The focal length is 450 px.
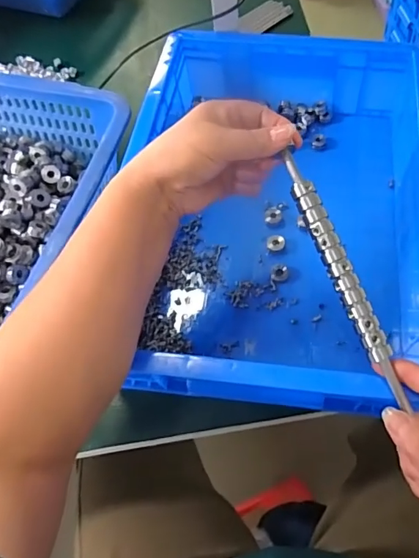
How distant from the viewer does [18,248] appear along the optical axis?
0.488 m

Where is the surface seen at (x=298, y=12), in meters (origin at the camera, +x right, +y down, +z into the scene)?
(0.146, -0.440, 0.696)

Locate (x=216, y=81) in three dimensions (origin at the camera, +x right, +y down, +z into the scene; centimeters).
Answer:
(1.1, -26.0, 57.5)

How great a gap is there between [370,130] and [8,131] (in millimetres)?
451

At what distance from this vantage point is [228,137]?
0.325m

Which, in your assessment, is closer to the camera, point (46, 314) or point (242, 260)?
point (46, 314)

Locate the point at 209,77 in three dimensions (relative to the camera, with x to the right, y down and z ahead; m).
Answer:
(0.001, -0.264, 0.573)

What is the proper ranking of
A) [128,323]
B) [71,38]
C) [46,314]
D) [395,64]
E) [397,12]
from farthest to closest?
[397,12] > [71,38] > [395,64] > [128,323] > [46,314]

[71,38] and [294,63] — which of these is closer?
[294,63]

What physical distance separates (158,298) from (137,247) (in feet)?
0.503

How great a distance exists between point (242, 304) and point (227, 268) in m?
0.047

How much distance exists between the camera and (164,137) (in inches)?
13.33

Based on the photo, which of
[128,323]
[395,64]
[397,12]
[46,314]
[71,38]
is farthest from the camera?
[397,12]

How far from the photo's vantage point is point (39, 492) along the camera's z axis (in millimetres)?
298

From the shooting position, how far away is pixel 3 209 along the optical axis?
48.8 cm

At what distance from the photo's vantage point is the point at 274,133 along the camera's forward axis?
1.073ft

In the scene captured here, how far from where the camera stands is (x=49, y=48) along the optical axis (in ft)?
2.339

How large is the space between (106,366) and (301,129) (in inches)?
15.41

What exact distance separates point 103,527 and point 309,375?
1.177 feet

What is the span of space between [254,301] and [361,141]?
0.261m

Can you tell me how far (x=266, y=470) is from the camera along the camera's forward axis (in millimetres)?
1219

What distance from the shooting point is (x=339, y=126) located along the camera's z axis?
0.573 m

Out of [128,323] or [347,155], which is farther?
[347,155]
